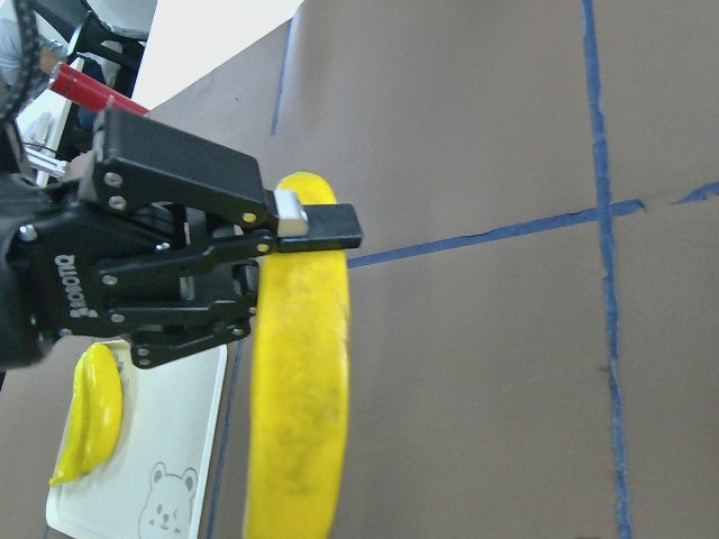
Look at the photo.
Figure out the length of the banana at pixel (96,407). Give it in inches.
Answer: 6.8
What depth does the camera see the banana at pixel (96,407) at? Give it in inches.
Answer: 27.7
